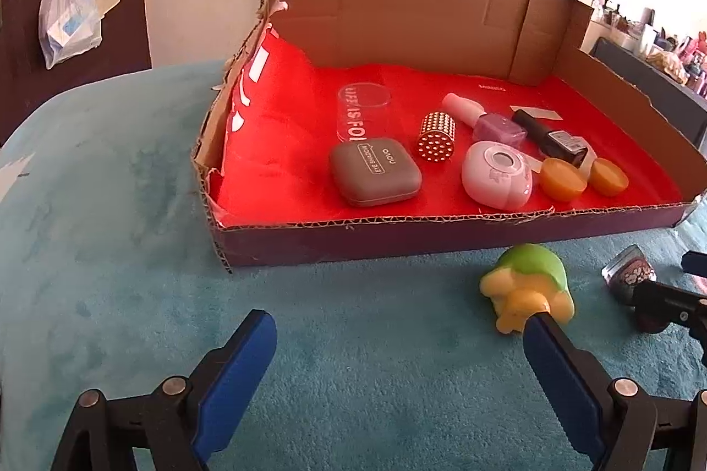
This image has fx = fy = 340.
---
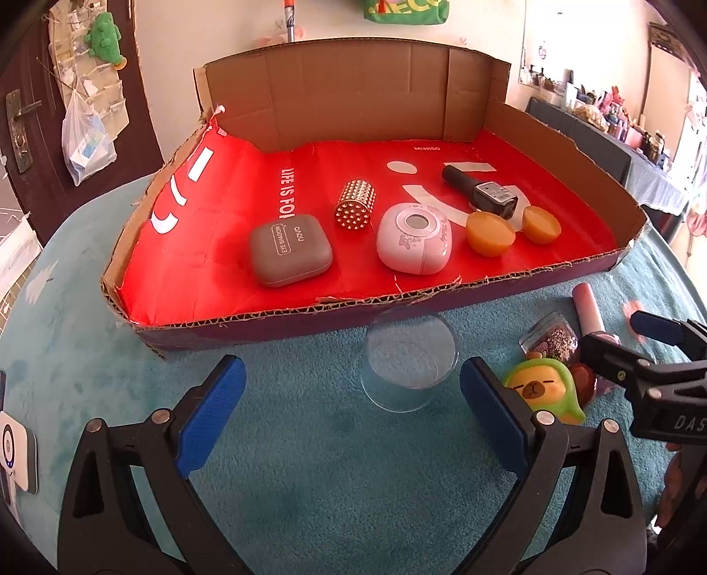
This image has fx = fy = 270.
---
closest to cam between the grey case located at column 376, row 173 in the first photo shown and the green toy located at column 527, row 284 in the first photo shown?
Should be the green toy.
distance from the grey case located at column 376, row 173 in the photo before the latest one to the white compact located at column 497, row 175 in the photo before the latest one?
My estimate is 7.1 cm.
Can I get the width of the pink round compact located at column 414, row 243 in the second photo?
Best guess: 4.5 cm.
